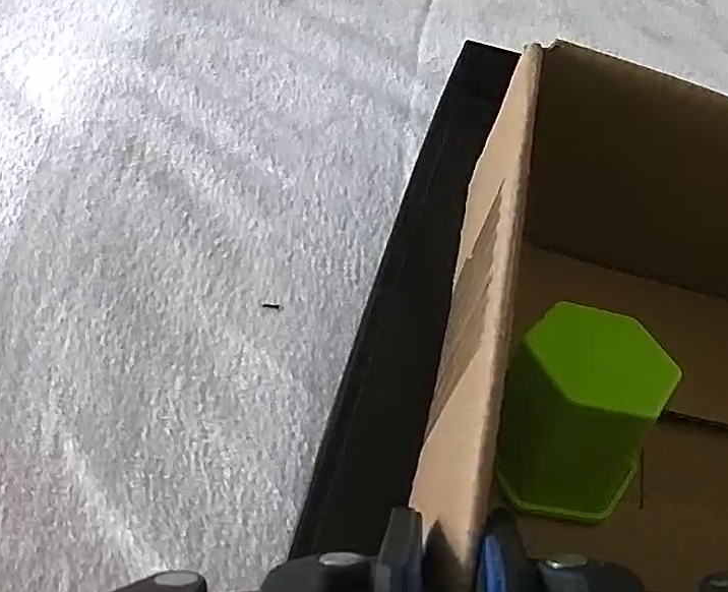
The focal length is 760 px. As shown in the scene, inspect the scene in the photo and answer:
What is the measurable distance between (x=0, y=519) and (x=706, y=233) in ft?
0.92

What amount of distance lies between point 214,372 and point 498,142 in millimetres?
127

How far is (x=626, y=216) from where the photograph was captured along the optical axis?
28.0 cm

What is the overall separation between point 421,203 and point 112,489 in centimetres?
16.6

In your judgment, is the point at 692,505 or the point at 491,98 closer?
the point at 692,505

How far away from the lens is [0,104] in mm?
355

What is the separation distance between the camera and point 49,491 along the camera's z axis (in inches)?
9.00

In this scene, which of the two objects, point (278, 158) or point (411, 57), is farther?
point (411, 57)

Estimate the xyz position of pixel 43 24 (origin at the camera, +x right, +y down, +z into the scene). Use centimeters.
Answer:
(-20.0, -16.6, 41.0)

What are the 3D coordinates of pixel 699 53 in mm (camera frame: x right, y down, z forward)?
(230, -174, 470)

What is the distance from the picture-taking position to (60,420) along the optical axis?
0.804 feet

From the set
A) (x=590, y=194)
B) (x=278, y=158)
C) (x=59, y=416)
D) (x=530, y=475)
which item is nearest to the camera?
(x=530, y=475)

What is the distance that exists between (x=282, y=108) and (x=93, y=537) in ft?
0.75

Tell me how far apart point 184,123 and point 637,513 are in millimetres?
267

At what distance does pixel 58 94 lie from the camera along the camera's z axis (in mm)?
363

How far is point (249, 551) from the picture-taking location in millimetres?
225

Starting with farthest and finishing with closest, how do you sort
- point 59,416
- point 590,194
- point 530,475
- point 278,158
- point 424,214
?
1. point 278,158
2. point 424,214
3. point 590,194
4. point 59,416
5. point 530,475

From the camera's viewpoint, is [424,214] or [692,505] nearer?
[692,505]

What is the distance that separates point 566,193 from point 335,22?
221 millimetres

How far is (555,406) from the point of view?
0.680ft

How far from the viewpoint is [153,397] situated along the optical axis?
0.26m

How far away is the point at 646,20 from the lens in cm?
48.8

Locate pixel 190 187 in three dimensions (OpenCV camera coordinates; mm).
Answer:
(-77, -48, 324)
